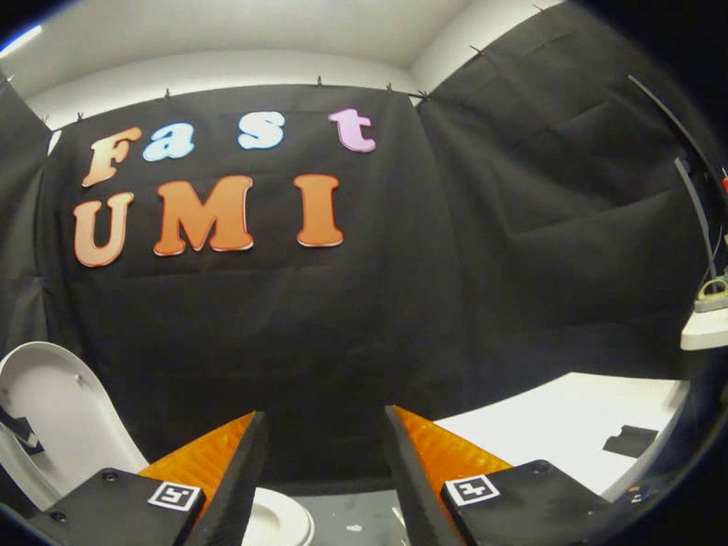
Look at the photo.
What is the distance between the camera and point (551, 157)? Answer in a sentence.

The estimated depth of point (551, 157) from the camera is 88.4 cm.

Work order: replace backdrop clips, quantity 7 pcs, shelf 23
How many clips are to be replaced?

7 pcs

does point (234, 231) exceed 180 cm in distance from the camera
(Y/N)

N

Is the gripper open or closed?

Open

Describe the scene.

A wide-angle view shows black cloth hung around a room with a pale wall and ceiling above it. Colourful letters are attached to the cloth, and two gripper fingers with orange parts and square black-and-white markers reach in from the bottom. White objects sit at the lower left and right.

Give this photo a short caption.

Open gripper before a black lettered backdrop

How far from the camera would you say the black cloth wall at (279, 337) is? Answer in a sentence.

From the look of it, the black cloth wall at (279, 337) is 111.1 cm from the camera.

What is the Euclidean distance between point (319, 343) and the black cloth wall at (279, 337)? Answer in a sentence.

Measured in 3D, the distance from point (319, 343) to the black cloth wall at (279, 337) is 16.2 cm.

